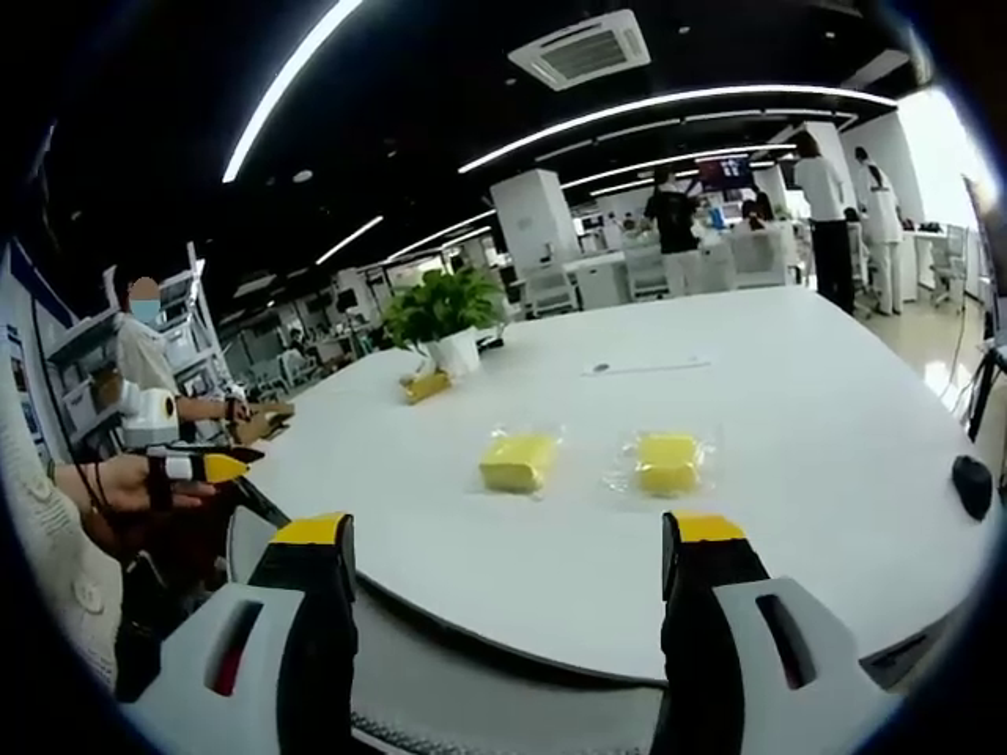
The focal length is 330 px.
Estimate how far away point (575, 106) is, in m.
3.105
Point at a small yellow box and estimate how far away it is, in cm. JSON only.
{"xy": [515, 464], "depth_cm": 43.5}
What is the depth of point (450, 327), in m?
0.944
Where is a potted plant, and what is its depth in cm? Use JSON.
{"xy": [435, 318], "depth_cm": 92.1}
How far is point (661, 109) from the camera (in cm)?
339.7
